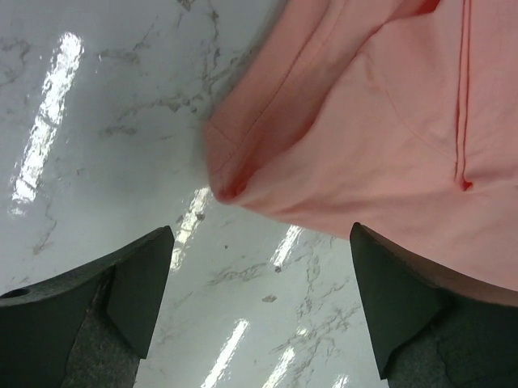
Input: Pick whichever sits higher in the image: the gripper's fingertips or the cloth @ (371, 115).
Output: the cloth @ (371, 115)
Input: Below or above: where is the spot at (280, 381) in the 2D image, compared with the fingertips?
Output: below
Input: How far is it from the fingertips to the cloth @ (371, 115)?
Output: approximately 106mm
